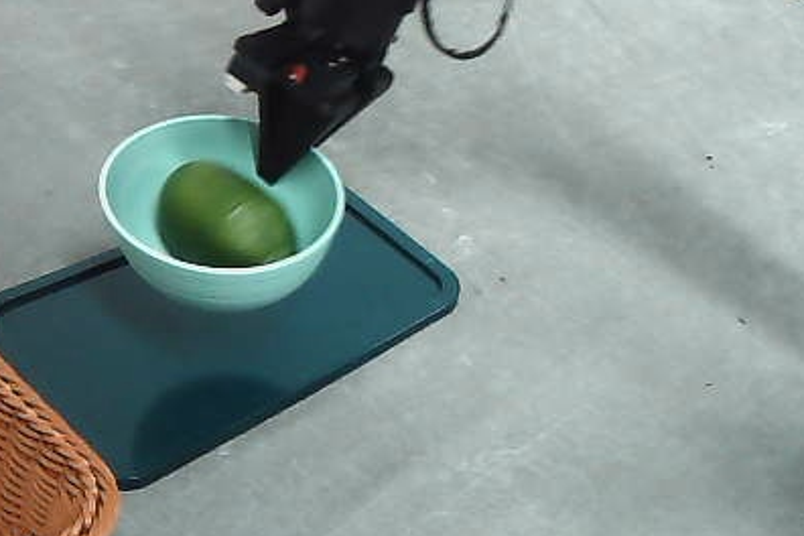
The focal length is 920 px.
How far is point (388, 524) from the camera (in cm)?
47.9
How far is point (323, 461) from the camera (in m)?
0.502
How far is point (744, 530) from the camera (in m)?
0.508
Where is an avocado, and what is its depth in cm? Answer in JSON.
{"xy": [224, 214], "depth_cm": 50.6}
